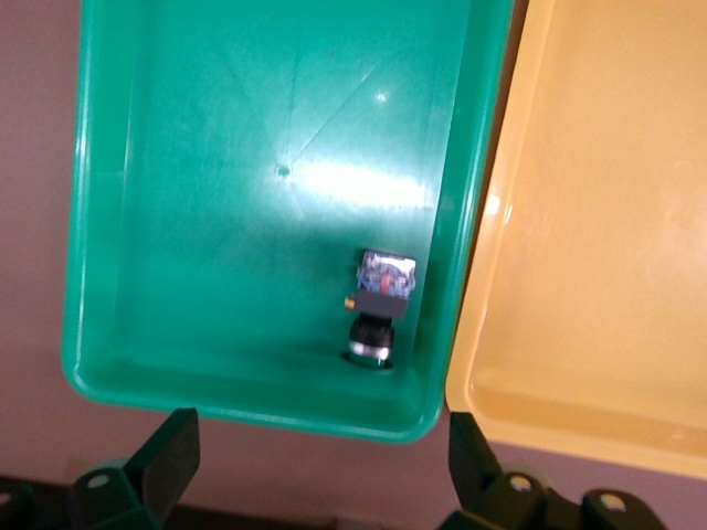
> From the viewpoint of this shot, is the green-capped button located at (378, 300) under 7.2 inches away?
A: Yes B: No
B
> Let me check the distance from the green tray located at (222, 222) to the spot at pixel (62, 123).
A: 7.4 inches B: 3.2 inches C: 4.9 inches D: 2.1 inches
C
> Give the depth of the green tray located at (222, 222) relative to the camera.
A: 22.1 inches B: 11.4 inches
B
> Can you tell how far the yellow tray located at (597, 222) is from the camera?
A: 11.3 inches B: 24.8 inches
A
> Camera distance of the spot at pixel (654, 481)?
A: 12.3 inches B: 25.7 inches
A
